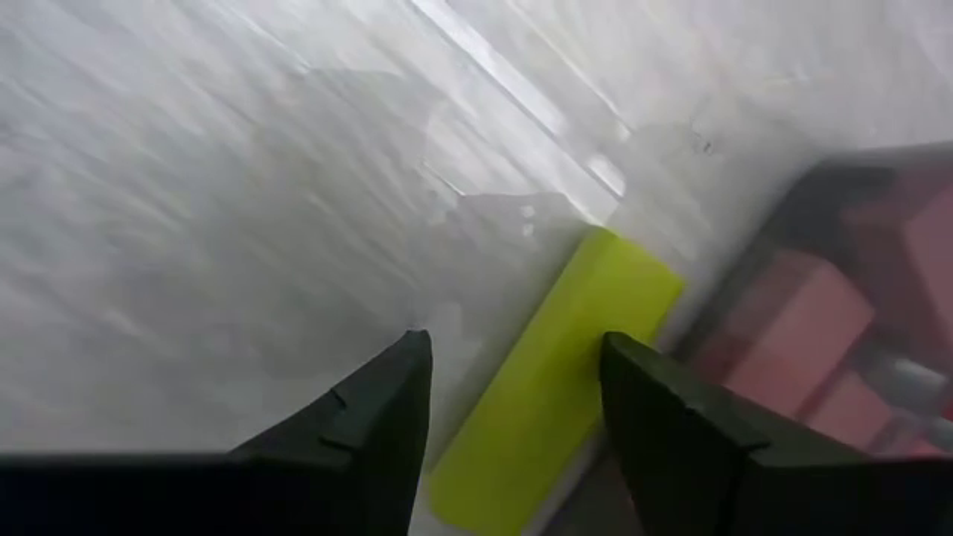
In the camera picture, the vertical way to aim at the lime green bar block at (533, 417) is down.
The distance between the camera and the lime green bar block at (533, 417) comes out to 11.0 cm.
Taken left-right from the claw, the lime green bar block at (533, 417) is located 0.2 cm to the right.
